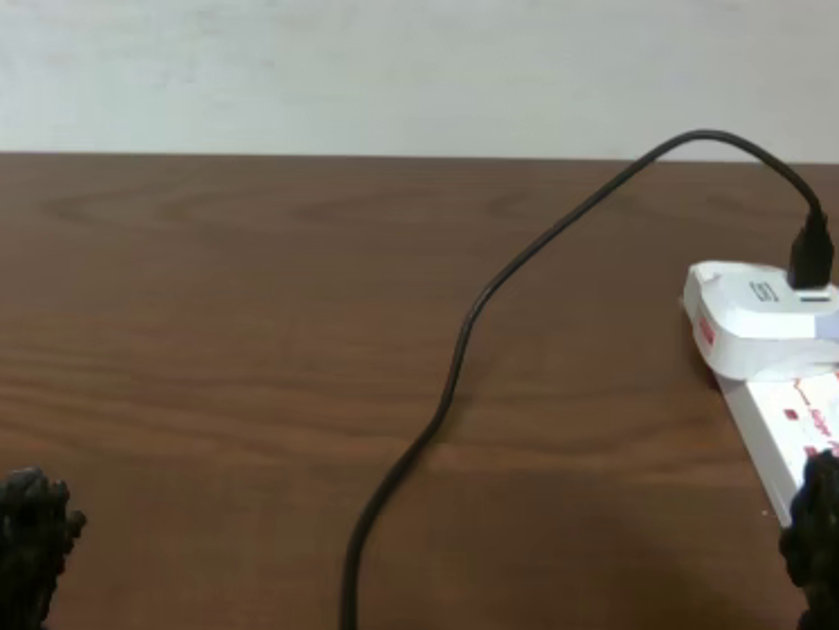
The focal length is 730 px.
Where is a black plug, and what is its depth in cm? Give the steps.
Position in the image: (810, 259)
Edges: (807, 288), (818, 210)
Size in pixels = √((818 - 807)² + (288 - 210)²) = 79 px
Real size ≈ 3.6 cm
Depth = focal length × real size / size in pixels = 730 × 3.6 / 79 = 33.3 cm
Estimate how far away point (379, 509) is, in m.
0.30
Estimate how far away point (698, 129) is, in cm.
59.4
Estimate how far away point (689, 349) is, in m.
0.38
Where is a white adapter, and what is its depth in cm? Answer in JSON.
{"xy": [781, 338], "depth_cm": 31.9}
